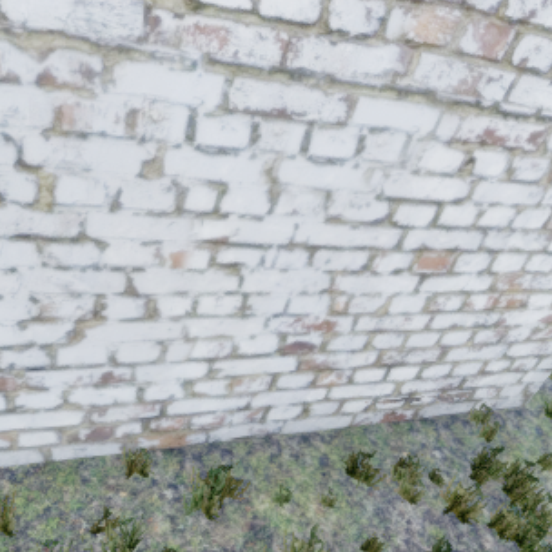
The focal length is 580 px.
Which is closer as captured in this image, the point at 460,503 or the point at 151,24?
the point at 151,24

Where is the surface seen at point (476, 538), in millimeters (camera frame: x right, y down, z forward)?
(1986, 2612, 5580)

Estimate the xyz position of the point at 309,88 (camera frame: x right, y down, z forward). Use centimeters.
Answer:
(21, -114, 365)

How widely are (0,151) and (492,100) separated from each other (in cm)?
321

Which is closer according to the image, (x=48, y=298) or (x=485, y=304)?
(x=48, y=298)

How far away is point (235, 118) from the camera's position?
3623mm

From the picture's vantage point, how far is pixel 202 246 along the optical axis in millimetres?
4150

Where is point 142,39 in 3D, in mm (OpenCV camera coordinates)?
(-707, -1244, 3173)

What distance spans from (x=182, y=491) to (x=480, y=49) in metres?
4.29

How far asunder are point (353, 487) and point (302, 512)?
65 cm

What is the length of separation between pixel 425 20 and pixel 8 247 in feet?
9.62

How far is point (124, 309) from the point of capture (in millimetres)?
4292

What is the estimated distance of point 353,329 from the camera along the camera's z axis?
5.27 m

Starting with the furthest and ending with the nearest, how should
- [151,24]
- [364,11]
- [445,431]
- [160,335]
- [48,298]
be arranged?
[445,431], [160,335], [48,298], [364,11], [151,24]

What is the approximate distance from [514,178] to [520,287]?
1.40 m

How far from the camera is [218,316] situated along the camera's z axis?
4.64 metres

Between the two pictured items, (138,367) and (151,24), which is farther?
(138,367)

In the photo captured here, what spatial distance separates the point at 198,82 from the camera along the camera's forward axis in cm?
341

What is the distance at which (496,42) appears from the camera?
12.7ft

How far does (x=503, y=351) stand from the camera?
20.7 ft

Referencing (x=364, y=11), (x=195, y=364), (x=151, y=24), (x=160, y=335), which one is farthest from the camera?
(x=195, y=364)

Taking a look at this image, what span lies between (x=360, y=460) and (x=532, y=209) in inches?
118

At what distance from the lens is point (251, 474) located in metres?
5.53
